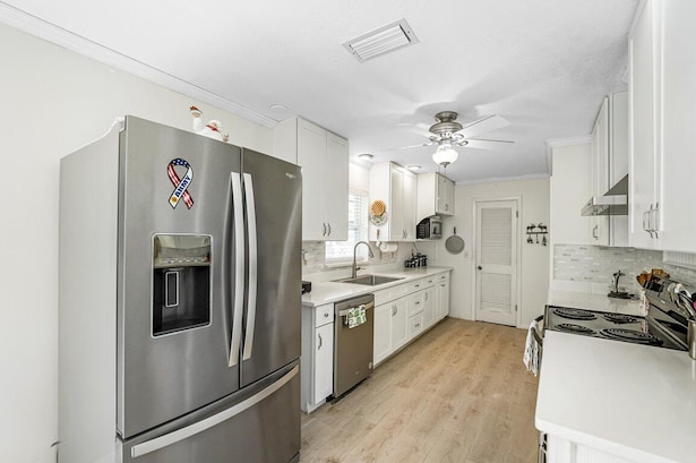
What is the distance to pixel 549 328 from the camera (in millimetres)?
2062

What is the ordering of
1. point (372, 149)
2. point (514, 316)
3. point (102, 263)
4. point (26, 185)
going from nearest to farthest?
point (102, 263)
point (26, 185)
point (372, 149)
point (514, 316)

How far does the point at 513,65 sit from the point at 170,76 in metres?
2.14

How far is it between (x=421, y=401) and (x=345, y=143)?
8.37ft

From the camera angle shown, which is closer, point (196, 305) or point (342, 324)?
point (196, 305)

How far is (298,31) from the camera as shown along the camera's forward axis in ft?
5.42

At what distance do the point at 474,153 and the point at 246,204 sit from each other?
10.3ft

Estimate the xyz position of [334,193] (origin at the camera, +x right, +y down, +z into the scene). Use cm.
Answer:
(-14, -38, 326)

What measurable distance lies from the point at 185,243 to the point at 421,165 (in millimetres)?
3836

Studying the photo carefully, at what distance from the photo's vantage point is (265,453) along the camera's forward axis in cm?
171

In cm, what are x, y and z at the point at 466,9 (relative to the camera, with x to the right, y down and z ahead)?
(54, -101, 149)

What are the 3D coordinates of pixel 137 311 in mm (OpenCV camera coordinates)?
(-799, 305, 1236)

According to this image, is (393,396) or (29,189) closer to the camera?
(29,189)

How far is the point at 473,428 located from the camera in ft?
8.05

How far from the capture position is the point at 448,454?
7.09 feet

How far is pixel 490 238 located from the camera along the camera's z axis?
5590 mm

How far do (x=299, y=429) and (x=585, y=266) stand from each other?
3218mm

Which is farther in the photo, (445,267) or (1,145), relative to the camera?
(445,267)

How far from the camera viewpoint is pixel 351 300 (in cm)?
294

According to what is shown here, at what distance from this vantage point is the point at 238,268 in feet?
5.02

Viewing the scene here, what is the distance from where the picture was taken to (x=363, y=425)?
8.15ft

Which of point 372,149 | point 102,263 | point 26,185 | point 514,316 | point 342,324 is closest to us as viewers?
point 102,263

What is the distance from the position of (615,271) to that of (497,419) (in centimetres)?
201
